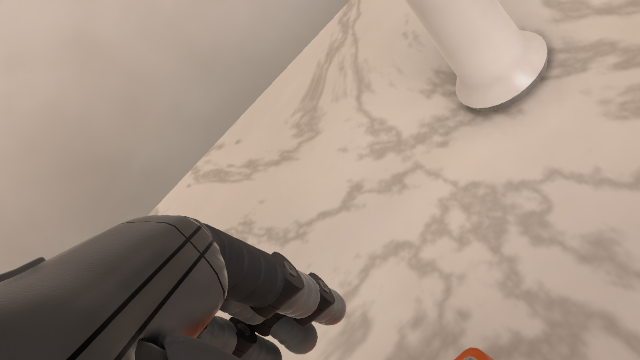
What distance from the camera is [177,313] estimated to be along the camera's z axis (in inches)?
3.45

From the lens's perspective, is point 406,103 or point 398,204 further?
point 406,103

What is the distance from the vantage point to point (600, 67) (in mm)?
373

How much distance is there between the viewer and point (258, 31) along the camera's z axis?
0.912 metres

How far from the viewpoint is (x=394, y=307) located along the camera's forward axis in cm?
37.9

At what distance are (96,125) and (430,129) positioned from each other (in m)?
0.645

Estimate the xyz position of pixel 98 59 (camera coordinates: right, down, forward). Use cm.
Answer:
(-34.7, -18.9, 85.4)

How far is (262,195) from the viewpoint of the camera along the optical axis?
0.580 m

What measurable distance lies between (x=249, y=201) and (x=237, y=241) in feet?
1.517

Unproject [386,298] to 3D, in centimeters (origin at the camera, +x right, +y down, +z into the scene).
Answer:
(4.7, 8.4, 38.8)

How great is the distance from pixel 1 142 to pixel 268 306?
87.9 centimetres

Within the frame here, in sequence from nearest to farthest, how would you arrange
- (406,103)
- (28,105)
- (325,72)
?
(406,103)
(325,72)
(28,105)

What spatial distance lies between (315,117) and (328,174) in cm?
9.9

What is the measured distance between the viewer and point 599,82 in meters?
0.366

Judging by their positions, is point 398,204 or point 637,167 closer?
point 637,167

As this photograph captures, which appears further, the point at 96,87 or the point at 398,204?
the point at 96,87

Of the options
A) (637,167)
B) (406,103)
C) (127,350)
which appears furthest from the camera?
(406,103)

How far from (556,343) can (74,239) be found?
90.2cm

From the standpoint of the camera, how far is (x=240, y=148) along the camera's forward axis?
678 millimetres

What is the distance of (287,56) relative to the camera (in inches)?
37.35

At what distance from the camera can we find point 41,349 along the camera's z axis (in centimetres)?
6.0

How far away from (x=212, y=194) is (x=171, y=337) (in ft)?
1.939

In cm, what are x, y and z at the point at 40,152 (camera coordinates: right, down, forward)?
(-45.9, -4.5, 89.5)
